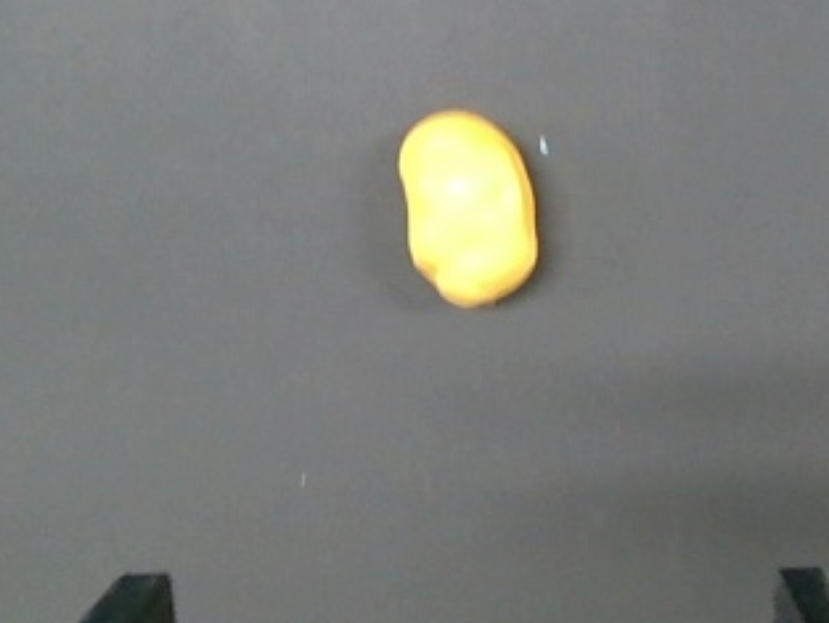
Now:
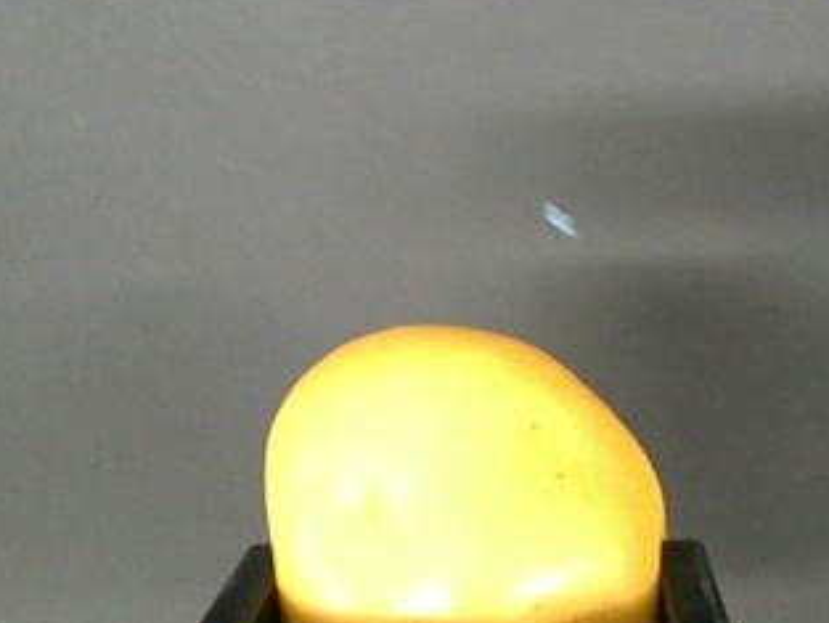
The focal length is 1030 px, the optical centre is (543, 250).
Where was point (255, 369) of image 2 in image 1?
[387, 239]
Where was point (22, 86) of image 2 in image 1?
[273, 84]
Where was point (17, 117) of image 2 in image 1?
[269, 100]
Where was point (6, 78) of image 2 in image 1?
[265, 79]
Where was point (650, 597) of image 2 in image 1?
moved
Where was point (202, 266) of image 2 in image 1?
[362, 180]
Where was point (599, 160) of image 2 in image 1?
[573, 122]
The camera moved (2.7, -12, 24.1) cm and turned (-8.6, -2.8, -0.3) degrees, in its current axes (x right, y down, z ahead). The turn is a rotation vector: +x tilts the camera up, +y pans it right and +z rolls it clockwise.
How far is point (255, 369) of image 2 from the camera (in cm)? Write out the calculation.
In image 1: (387, 239)
Lens distortion: small
With the camera's turn undone = (387, 239) rotated by (8.6, 2.8, 0.3) degrees = (437, 83)
Shift in y = 83 - 369 = -286 px
Pixels from centre = 83 - 250 = -167 px
Depth = (focal length × move down - pixels from centre × move ahead) / shift = (1030 × (-12) - (-167) × 24.1) / (-286) = (-12360 - (-4024.7)) / (-286) = -8335.3 / (-286) = 29.1 cm
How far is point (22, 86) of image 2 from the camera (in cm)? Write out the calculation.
In image 1: (273, 84)
Lens distortion: small
With the camera's turn undone = (273, 84) rotated by (8.6, 2.8, 0.3) degrees = (319, -78)
Shift in x = 319 - 22 = 297 px
Pixels from centre = 319 - 543 = -224 px
Depth = (focal length × move right - pixels from centre × move ahead) / shift = (1030 × 2.7 - (-224) × 24.1) / 297 = (2781 - (-5398.4)) / 297 = 8179.4 / 297 = 27.5 cm
